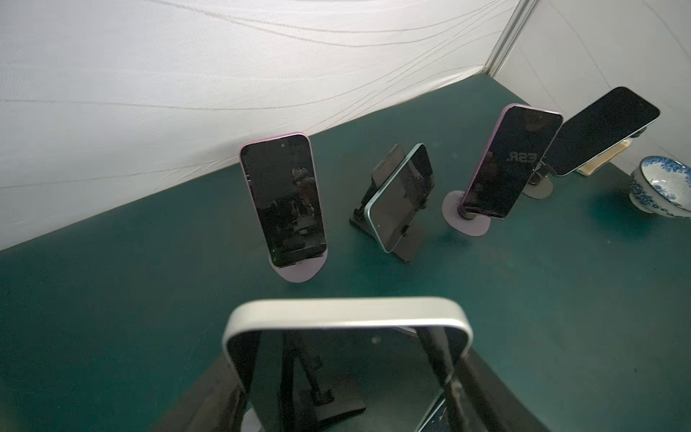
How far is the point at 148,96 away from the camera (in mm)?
309

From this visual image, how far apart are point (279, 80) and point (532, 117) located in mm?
354

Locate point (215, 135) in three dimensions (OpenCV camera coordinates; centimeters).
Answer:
(-20.7, -11.1, 39.8)

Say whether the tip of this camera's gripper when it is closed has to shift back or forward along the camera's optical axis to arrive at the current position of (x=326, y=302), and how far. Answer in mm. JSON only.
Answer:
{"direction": "back", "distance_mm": 30}

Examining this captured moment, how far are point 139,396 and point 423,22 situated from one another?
67.1 centimetres

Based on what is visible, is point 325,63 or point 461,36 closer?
point 325,63

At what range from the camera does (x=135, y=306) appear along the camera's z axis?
1.031 ft

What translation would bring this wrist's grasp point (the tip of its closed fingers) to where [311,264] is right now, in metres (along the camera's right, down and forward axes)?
(-0.045, 0.027, 0.263)

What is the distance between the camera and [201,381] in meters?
0.067

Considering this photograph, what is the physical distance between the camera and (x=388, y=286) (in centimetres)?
35.1

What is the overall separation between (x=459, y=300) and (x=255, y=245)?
12.16 inches

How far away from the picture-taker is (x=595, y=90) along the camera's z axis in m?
0.538

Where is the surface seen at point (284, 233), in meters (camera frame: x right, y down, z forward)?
(-0.067, 0.028, 0.281)

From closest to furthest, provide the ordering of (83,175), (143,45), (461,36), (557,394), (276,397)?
(276,397), (143,45), (557,394), (83,175), (461,36)

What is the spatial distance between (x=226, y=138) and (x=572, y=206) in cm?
63.5

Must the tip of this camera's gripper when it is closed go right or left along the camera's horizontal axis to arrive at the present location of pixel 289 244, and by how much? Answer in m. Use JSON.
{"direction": "left", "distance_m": 0.063}

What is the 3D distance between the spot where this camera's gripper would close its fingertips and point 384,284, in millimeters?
271

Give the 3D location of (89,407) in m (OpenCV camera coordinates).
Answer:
(-0.273, 0.202, 0.262)

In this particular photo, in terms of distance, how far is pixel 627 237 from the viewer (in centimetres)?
42.3

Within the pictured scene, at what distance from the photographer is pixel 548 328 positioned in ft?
1.103

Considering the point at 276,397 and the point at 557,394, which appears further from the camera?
the point at 557,394

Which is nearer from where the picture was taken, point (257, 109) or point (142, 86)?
point (142, 86)

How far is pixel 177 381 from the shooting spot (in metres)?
0.279

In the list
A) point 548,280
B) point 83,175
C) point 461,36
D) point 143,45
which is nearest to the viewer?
point 143,45

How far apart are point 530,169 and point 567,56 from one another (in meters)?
0.447

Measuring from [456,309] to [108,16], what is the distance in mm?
378

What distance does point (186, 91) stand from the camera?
327 mm
